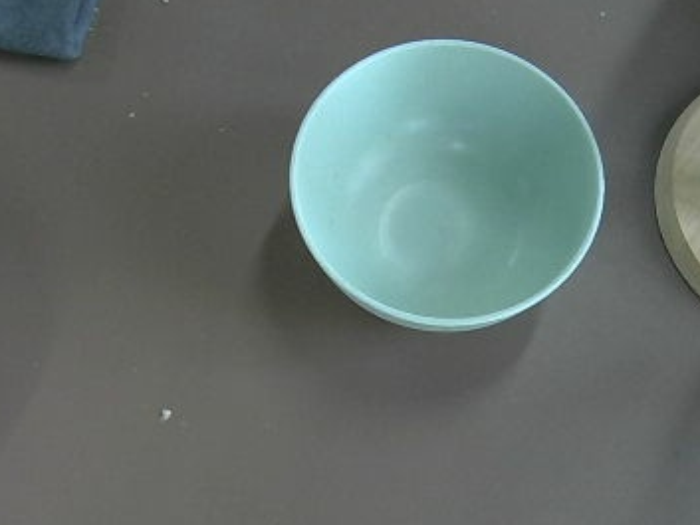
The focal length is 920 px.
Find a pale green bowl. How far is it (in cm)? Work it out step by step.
Pixel: (449, 181)
Edge pixels: (380, 51), (512, 314)
Size in the image = √((512 − 380)² + (314 − 51)²) = 294 px
Actual size ≈ 13.1 cm
Depth = focal length × actual size / size in the image = 920 × 13.1 / 294 = 41.0 cm
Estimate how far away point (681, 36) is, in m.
0.475
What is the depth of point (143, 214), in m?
0.450
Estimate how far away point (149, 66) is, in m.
0.470
